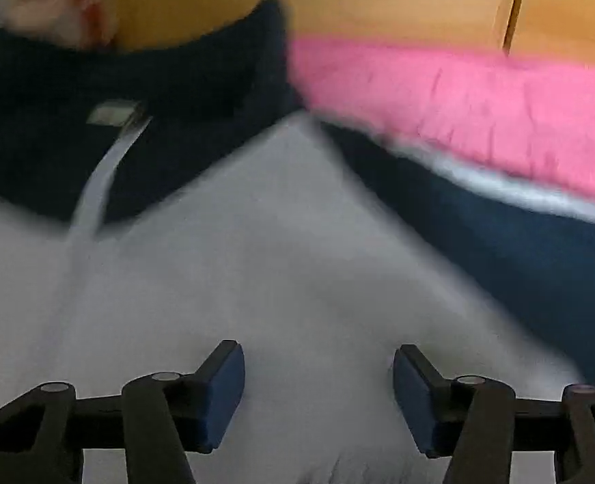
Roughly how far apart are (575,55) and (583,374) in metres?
0.212

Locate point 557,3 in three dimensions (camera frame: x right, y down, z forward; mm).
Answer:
(148, -137, 243)

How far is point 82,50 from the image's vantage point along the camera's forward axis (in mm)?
239

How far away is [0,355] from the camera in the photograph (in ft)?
0.505

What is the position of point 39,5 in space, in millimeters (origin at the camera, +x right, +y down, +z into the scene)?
(-161, -142, 260)

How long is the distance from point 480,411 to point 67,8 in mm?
298

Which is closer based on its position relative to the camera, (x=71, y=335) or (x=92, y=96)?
(x=71, y=335)

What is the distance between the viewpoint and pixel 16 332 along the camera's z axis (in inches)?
6.29

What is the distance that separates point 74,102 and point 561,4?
270 mm

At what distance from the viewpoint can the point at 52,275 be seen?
0.174 meters

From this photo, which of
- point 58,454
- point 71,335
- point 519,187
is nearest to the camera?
point 58,454

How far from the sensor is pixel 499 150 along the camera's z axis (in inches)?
8.87

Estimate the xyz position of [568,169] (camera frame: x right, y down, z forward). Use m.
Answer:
(0.129, -0.034, 0.218)

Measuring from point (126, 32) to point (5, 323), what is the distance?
0.187m

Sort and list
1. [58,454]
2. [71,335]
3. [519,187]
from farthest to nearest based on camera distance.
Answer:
[519,187], [71,335], [58,454]

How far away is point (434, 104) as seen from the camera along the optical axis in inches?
9.73

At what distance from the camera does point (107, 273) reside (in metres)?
0.172

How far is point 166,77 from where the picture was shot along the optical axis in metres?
0.223

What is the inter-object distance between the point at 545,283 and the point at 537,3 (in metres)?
0.175

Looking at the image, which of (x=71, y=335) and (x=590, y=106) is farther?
(x=590, y=106)

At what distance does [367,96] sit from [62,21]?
0.187 metres

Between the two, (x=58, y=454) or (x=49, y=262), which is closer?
(x=58, y=454)

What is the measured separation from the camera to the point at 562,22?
0.822ft
